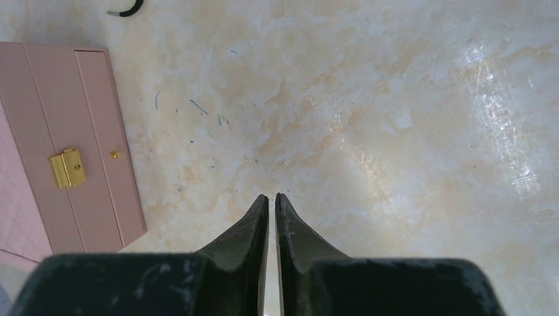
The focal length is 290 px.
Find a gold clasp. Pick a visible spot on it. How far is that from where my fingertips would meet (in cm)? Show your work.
Where the fingertips would meet: pixel (272, 199), depth ≈ 14.9 cm
Gold clasp: pixel (66, 164), depth ≈ 26.9 cm
Forward = object depth - fingertip depth = 26.9 - 14.9 = 12.0 cm
Right of the fingertips ≈ -19.9 cm
Down from the fingertips ≈ -1.6 cm
Distance = √(forward² + right² + down²) = √(12.0² + (-19.9)² + (-1.6)²) = 23.3 cm
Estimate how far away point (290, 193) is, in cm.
27.0
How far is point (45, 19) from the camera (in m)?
0.33
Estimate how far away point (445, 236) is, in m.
0.23
